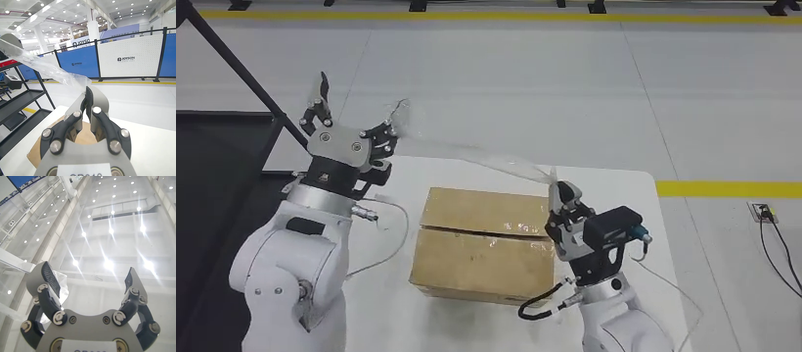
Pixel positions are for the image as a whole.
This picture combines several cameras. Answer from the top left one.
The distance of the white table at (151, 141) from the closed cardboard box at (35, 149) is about 55 centimeters.
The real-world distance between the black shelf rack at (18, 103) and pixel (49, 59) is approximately 249 centimeters.
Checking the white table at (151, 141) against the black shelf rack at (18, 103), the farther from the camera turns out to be the black shelf rack.
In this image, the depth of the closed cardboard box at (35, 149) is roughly 31 centimeters.
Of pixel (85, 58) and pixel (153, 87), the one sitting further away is pixel (85, 58).
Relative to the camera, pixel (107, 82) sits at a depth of 226 centimeters.
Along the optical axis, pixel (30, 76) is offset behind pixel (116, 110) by 220 centimeters.
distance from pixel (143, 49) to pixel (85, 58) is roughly 150 centimeters
